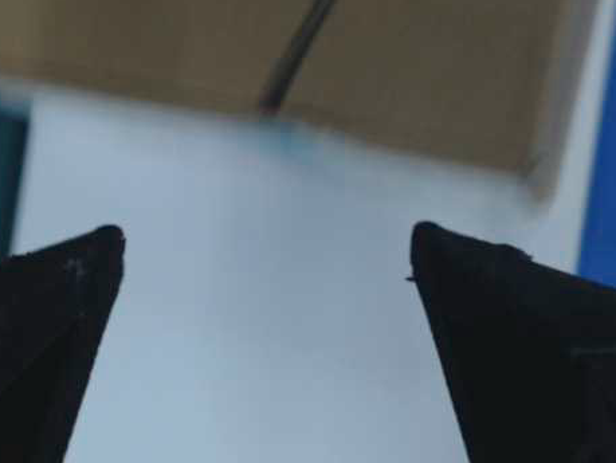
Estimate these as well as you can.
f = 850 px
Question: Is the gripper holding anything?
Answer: No, there is nothing between its jaws.

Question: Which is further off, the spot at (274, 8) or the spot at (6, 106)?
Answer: The spot at (6, 106).

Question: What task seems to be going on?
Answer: The open gripper seems to be hovering over a pale surface, but the exact task isn't clear.

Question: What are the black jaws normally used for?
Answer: They are normally used for grasping and holding objects.

